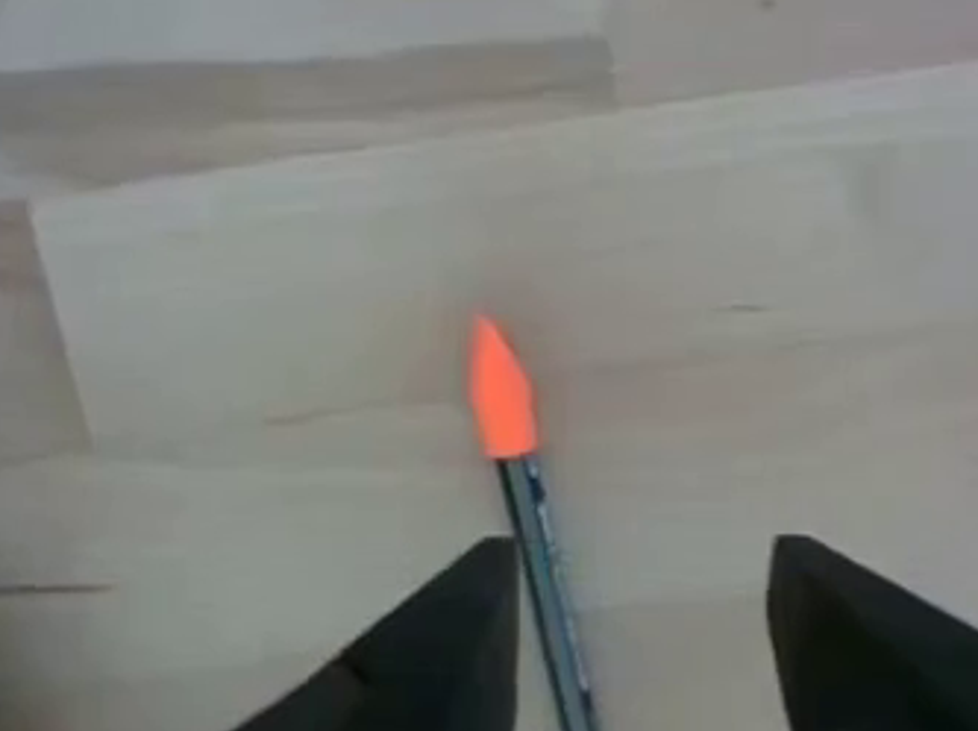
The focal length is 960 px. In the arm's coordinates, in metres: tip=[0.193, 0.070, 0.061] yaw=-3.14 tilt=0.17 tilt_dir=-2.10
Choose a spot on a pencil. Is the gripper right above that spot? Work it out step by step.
Pencil: pixel (538, 547)
Going straight down, the gripper lands at: (568, 438)
Error right in the image ≈ -0.006 m
Error up in the image ≈ -0.021 m
Image right, in the arm's axes = (cos(yaw), sin(yaw)) = (cos(-3.14), sin(-3.14)) = (-1.000, -0.002)
Image up, in the arm's axes = (-sin(yaw), cos(yaw)) = (0.002, -1.000)
Move = error right * image right + error up * image up = -0.006 * (-1.000, -0.002) + (-0.021) * (0.002, -1.000) = (0.006, 0.021) m
Goal = tip + move = (0.193, 0.070) + (0.006, 0.021) = (0.199, 0.091) m
Distance to move = sqrt(0.006^2 + 0.021^2) = 0.022 m
Lined up (within 0.02 m)? 0.022 >= 0.02, so no
